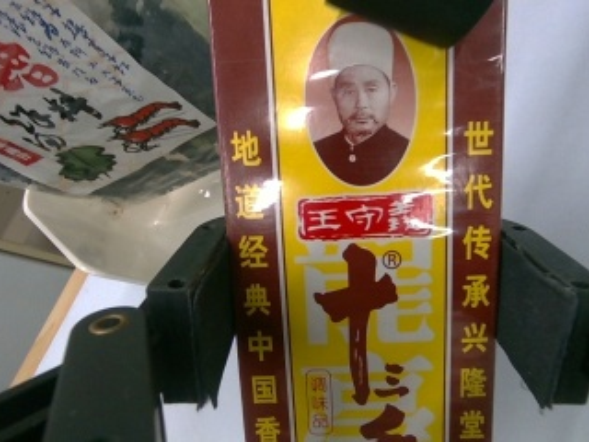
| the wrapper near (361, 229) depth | 7.5cm |
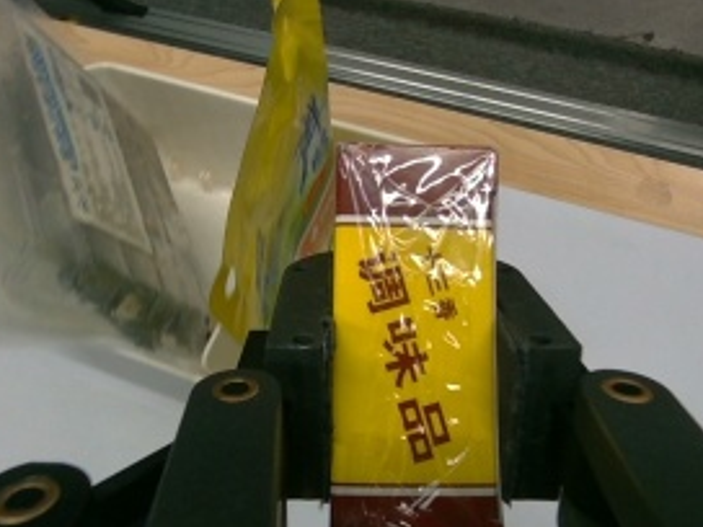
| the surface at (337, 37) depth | 132.0cm |
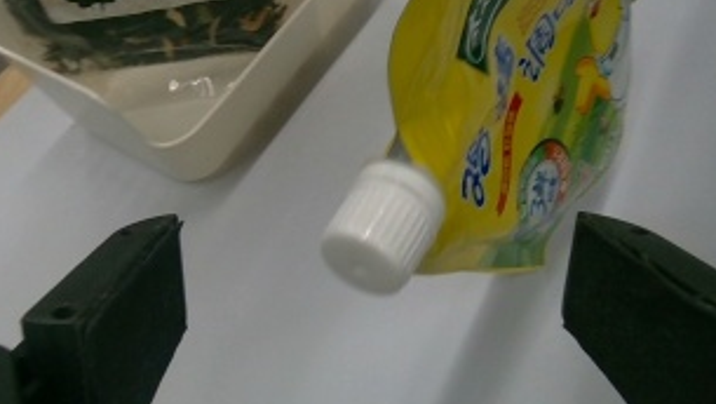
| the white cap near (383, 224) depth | 10.0cm |
